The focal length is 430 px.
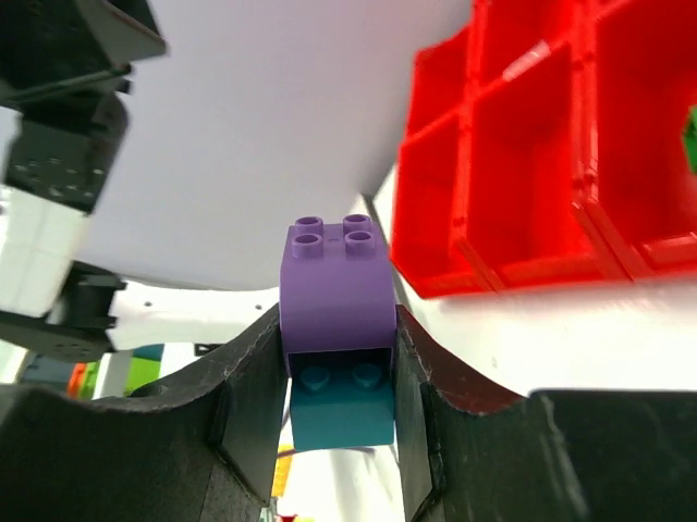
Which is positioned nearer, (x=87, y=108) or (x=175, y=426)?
(x=175, y=426)

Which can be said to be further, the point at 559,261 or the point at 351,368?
the point at 559,261

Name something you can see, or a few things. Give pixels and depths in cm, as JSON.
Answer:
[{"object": "purple brick", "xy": [335, 283], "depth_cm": 12.2}, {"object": "tray", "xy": [523, 164], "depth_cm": 40.8}, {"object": "teal brick", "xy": [340, 404], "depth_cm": 12.2}]

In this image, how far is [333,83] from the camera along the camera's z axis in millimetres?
639

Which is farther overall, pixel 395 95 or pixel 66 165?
pixel 395 95

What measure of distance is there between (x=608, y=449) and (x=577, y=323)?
0.351m

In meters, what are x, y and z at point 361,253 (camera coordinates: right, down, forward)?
(0.001, -0.001, 0.129)

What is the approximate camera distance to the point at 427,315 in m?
0.522

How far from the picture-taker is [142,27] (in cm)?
18.0

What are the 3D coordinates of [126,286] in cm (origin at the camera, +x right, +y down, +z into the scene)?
(-25.8, 3.1, 47.5)

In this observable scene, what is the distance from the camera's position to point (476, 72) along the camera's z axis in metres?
0.408

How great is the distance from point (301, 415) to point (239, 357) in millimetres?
39

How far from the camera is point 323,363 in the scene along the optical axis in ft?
0.428

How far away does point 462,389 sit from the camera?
7.6 cm

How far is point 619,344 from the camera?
30.8 cm

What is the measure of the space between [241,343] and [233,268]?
2.568 ft

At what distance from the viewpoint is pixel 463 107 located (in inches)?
15.92

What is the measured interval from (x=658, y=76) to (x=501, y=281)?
7.46 inches
